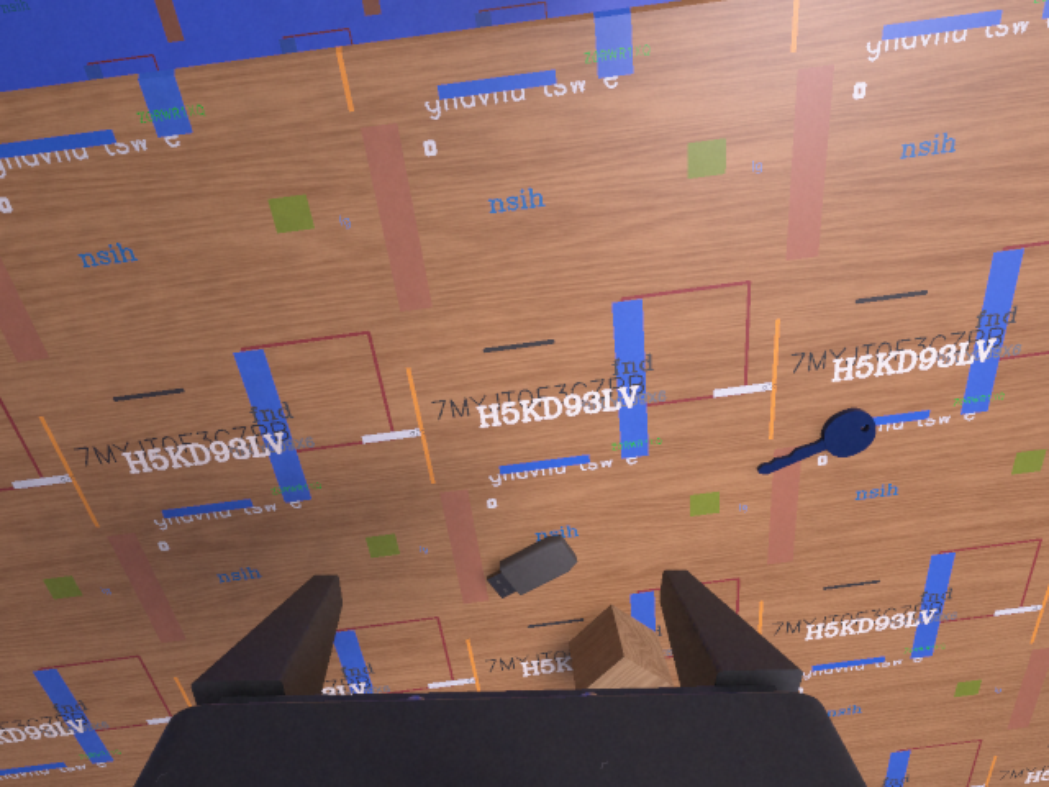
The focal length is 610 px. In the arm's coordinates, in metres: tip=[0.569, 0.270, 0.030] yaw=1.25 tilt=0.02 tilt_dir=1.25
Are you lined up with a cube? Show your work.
Cube: at (618, 655)
Spot straight below the gripper: (498, 418)
Gap right in the picture ≈ 0.055 m
Gap up in the picture ≈ -0.108 m
Picture right, in the arm's axes = (cos(yaw), sin(yaw)) = (cos(1.25), sin(1.25)) = (0.315, 0.949)
Picture up, in the arm's axes = (-sin(yaw), cos(yaw)) = (-0.949, 0.315)
Move = gap right * picture right + gap up * picture up = 0.055 * (0.315, 0.949) + (-0.108) * (-0.949, 0.315) = (0.120, 0.018) m
Target = tip + move = (0.569, 0.270) + (0.120, 0.018) = (0.689, 0.288) m
Distance to move = sqrt(0.120^2 + 0.018^2) = 0.121 m
Lined up (within 0.02 m)? 0.121 >= 0.02, so no
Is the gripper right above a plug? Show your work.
Plug: at (533, 566)
Spot straight below the gripper: (498, 418)
Gap right in the picture ≈ 0.016 m
Gap up in the picture ≈ -0.074 m
Picture right, in the arm's axes = (cos(yaw), sin(yaw)) = (cos(1.25), sin(1.25)) = (0.315, 0.949)
Picture up, in the arm's axes = (-sin(yaw), cos(yaw)) = (-0.949, 0.315)
Move = gap right * picture right + gap up * picture up = 0.016 * (0.315, 0.949) + (-0.074) * (-0.949, 0.315) = (0.075, -0.008) m
Target = tip + move = (0.569, 0.270) + (0.075, -0.008) = (0.644, 0.262) m
Distance to move = sqrt(0.075^2 + (-0.008)^2) = 0.075 m
Lined up (within 0.02 m)? 0.075 >= 0.02, so no
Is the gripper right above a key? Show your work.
Key: at (831, 440)
Spot straight below the gripper: (498, 418)
Gap right in the picture ≈ 0.148 m
Gap up in the picture ≈ -0.011 m
Picture right, in the arm's axes = (cos(yaw), sin(yaw)) = (cos(1.25), sin(1.25)) = (0.315, 0.949)
Picture up, in the arm's axes = (-sin(yaw), cos(yaw)) = (-0.949, 0.315)
Move = gap right * picture right + gap up * picture up = 0.148 * (0.315, 0.949) + (-0.011) * (-0.949, 0.315) = (0.057, 0.137) m
Target = tip + move = (0.569, 0.270) + (0.057, 0.137) = (0.626, 0.407) m
Distance to move = sqrt(0.057^2 + 0.137^2) = 0.148 m
Lined up (within 0.02 m)? 0.148 >= 0.02, so no
